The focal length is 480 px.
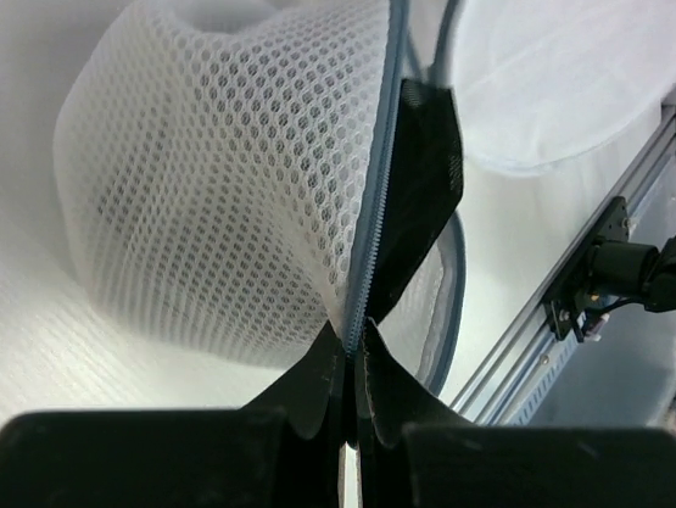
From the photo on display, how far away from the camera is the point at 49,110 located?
19.0cm

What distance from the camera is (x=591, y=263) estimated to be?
0.526 metres

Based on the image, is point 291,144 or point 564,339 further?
point 564,339

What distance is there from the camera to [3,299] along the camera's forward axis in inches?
7.44

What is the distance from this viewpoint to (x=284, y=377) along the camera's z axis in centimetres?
9.5

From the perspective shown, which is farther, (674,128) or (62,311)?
(674,128)

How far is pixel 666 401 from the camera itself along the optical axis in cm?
92.3

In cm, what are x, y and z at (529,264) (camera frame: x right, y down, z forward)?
(19.0, 1.1, 46.7)

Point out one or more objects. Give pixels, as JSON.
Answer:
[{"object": "black bra", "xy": [420, 183]}]

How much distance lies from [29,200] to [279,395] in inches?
6.31

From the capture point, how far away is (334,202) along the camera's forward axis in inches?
4.58

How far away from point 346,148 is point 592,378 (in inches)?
25.27

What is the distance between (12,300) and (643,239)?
745 millimetres

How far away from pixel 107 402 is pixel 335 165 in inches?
6.91

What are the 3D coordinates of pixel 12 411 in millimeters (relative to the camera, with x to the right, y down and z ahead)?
(-135, 65, 197)

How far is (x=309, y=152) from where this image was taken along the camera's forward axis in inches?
4.59

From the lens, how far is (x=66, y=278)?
203mm
